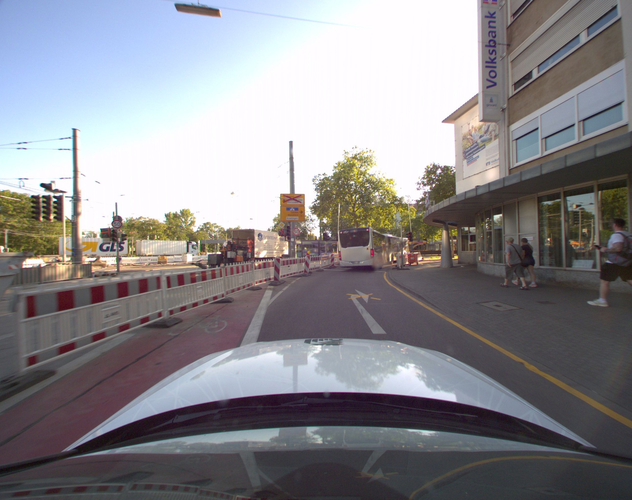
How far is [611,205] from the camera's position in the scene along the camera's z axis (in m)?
6.65

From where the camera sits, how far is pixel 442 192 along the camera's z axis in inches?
1233

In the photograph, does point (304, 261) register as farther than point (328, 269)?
No

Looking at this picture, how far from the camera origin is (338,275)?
1457 centimetres

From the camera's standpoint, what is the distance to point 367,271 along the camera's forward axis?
1711 centimetres

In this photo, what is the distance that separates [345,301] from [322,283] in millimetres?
4031

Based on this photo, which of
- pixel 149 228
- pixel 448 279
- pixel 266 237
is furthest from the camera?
pixel 149 228

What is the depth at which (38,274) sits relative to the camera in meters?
10.6

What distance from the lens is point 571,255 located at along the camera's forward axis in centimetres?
752

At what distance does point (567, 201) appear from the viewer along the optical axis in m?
7.62

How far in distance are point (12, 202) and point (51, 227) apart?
774cm

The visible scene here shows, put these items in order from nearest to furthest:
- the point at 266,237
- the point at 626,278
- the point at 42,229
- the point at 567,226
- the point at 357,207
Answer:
the point at 626,278, the point at 567,226, the point at 266,237, the point at 357,207, the point at 42,229

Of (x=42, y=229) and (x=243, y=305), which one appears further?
(x=42, y=229)

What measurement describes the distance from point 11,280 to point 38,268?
4.16 m

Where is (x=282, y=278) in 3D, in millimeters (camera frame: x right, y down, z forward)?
(-2017, 1579, 12524)

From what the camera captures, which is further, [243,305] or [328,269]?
[328,269]

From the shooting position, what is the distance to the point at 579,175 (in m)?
6.21

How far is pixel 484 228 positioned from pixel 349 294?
7580mm

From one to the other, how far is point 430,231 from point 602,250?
62.3 meters

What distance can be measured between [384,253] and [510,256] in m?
13.5

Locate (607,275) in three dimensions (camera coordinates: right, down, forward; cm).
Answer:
(618, 57, 510)

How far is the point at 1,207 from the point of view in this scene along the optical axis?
56936 mm

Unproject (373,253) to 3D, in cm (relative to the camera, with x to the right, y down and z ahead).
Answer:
(364, 32, 1608)
